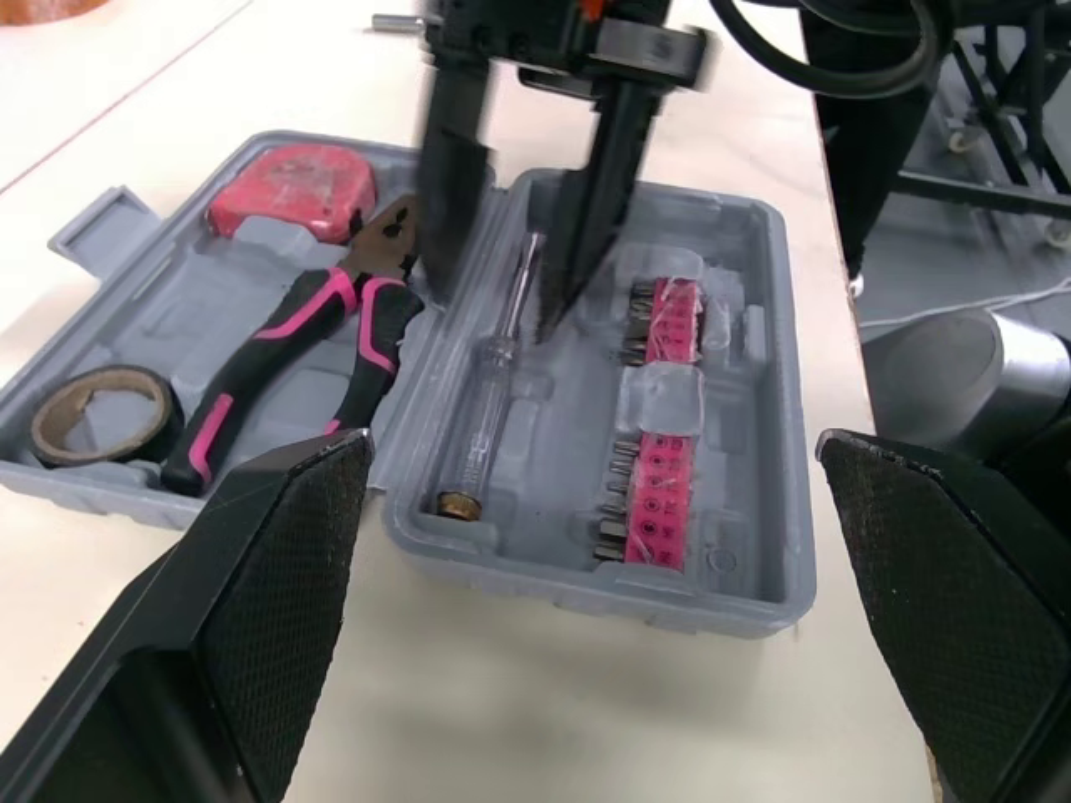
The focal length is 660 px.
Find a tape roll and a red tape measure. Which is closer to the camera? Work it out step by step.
Tape roll: pixel (101, 412), depth ≈ 21.2 cm
Red tape measure: pixel (302, 176), depth ≈ 28.6 cm
Compare the depths: 21.2 < 28.6
Closer: tape roll
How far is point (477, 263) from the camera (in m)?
0.26
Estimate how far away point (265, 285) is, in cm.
25.5
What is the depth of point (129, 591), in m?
0.06
